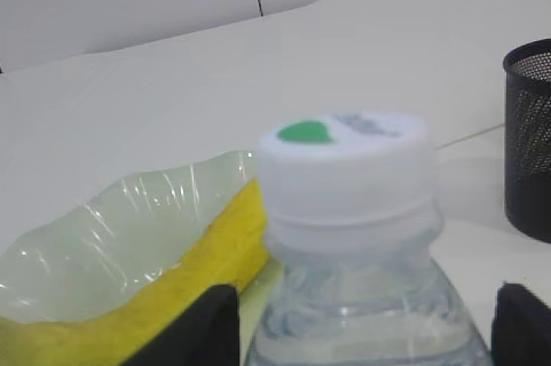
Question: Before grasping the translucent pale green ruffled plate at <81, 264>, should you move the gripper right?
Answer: No.

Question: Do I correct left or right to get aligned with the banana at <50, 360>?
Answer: Left, that's it.

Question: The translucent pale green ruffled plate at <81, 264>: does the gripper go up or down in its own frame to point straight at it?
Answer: Move the gripper down.

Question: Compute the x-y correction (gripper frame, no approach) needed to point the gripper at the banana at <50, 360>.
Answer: Shift 13.2cm left and 8.2cm down.

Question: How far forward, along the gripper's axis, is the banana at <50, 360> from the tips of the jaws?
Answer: About 9.5cm along the axis.

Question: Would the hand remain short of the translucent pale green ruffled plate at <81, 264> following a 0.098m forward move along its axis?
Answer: Yes.

